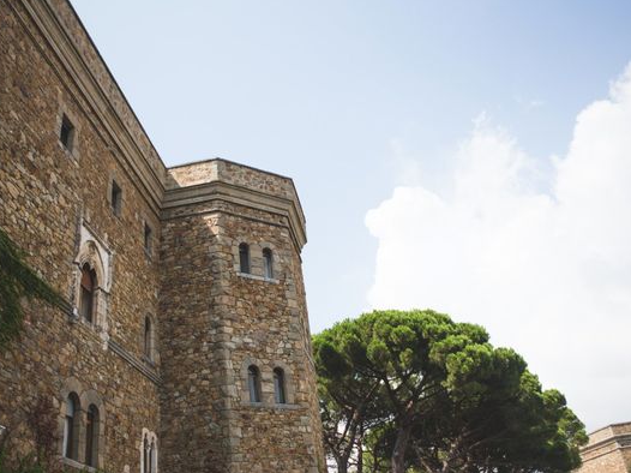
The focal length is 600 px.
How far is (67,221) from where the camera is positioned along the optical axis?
1069cm

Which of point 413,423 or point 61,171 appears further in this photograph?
point 413,423

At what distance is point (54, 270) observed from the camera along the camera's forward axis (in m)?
10.0

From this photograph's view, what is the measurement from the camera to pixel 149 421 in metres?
12.5

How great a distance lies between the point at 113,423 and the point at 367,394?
484 inches

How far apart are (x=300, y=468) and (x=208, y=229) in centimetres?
607

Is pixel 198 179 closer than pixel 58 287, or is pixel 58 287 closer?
pixel 58 287

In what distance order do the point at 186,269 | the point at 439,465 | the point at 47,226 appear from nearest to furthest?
the point at 47,226, the point at 186,269, the point at 439,465

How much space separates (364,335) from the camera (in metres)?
20.9

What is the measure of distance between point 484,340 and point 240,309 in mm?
11563

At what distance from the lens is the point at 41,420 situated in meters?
8.70

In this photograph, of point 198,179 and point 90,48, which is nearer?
point 90,48

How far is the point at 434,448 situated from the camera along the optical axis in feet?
82.7

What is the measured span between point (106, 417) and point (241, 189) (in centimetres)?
702

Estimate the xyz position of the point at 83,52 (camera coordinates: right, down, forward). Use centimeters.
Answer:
(-473, -375, 1210)

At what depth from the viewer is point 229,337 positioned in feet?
44.9

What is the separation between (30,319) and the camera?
8.99 meters

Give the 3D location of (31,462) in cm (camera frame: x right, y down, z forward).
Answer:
(-389, 310, 822)

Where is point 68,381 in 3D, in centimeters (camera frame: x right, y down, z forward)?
(-398, 233, 967)

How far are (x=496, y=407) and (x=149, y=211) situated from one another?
1485 centimetres

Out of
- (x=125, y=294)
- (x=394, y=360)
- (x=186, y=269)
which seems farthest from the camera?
(x=394, y=360)

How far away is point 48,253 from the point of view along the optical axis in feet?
32.4

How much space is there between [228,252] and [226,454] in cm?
481
